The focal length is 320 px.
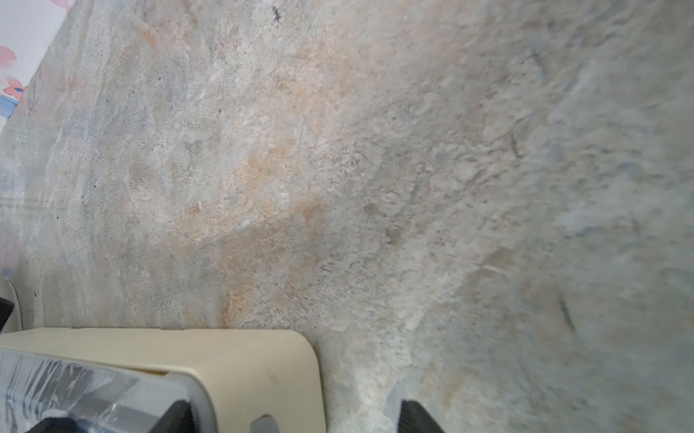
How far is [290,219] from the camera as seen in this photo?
15.3 centimetres

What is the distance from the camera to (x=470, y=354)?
0.380 ft

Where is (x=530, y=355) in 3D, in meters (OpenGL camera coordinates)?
(0.057, -0.041, -0.108)

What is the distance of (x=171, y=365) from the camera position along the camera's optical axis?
99 mm

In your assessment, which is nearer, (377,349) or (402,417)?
(402,417)

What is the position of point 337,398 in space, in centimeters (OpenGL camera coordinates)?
(-0.5, -7.4, -13.8)

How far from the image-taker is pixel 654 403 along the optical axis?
3.77 inches

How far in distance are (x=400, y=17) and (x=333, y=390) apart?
14.6 cm

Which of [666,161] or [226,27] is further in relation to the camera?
[226,27]

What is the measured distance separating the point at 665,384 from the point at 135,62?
0.309 metres

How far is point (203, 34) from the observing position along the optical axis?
0.619ft

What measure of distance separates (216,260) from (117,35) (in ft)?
0.654

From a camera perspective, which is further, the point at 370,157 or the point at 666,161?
the point at 370,157

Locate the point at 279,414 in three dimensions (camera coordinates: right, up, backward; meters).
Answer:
(-0.025, -0.066, -0.110)

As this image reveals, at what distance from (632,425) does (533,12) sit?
4.56 inches

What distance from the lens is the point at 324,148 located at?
0.480 ft

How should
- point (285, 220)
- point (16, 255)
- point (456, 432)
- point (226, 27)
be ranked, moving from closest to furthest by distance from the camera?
point (456, 432)
point (285, 220)
point (226, 27)
point (16, 255)

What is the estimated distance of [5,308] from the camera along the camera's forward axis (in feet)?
0.482

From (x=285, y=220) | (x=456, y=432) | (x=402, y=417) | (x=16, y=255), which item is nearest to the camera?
(x=402, y=417)

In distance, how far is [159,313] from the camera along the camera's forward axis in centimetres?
20.1

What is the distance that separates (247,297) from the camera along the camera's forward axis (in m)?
0.164

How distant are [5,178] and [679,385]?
0.613 metres
